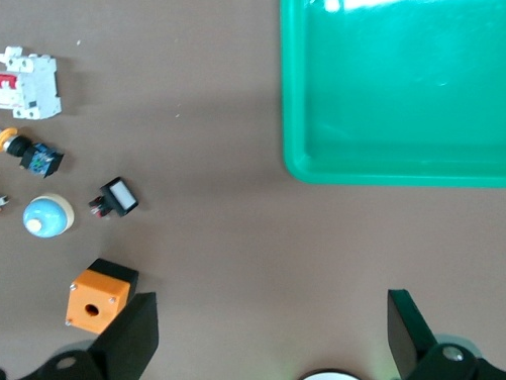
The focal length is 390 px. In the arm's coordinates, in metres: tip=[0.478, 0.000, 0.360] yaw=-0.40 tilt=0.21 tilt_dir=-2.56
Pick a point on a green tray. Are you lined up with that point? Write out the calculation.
Green tray: at (429, 68)
Spot straight below the gripper: (318, 122)
Gap right in the image: about 0.135 m
Gap up in the image: about 0.069 m
Image right, in the arm's axes = (cos(yaw), sin(yaw)) = (cos(-0.40), sin(-0.40)) = (0.921, -0.389)
Image up, in the arm's axes = (-sin(yaw), cos(yaw)) = (0.389, 0.921)
Move = gap right * image right + gap up * image up = 0.135 * (0.921, -0.389) + 0.069 * (0.389, 0.921) = (0.151, 0.011) m
Goal = tip + move = (0.478, 0.000) + (0.151, 0.011) = (0.629, 0.011) m
Length of the move = sqrt(0.151^2 + 0.011^2) = 0.151 m
Lined up (within 0.02 m)? 0.151 >= 0.02, so no
